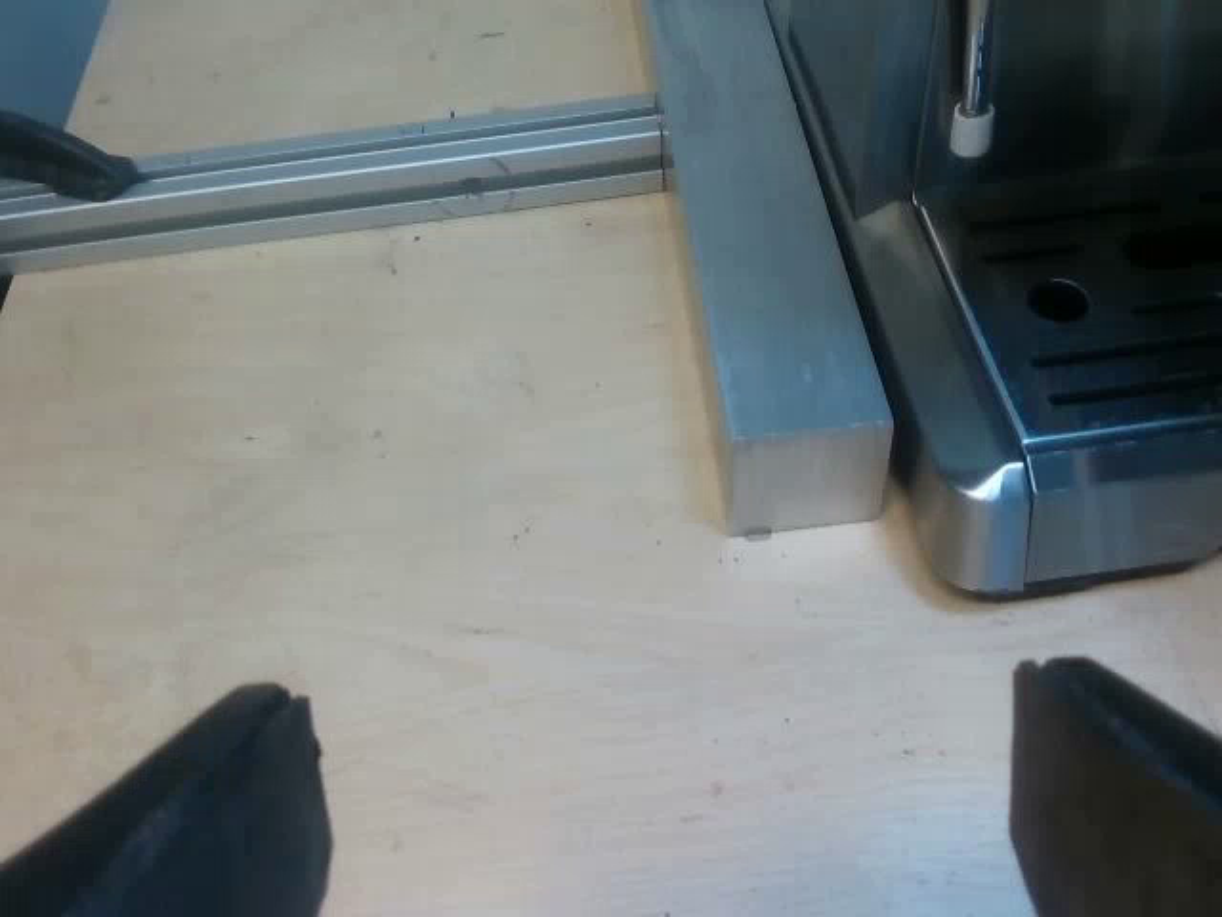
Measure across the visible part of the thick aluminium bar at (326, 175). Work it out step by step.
Actual size ≈ 4.1 cm
Opposite edges: (322, 137), (334, 232)
Size in the image = √((334 − 322)² + (232 − 137)²) = 96 px
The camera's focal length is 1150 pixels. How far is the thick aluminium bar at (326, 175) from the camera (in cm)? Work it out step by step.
Distance = focal length × actual size ÷ size in the image = 1150 × 4.1 ÷ 96 = 49.1 cm
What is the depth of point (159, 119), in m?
0.570
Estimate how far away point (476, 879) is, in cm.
32.5
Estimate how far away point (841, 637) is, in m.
0.366
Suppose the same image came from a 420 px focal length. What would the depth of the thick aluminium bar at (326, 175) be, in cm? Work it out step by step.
Distance = focal length × actual size ÷ size in the image = 420 × 4.1 ÷ 96 = 17.9 cm
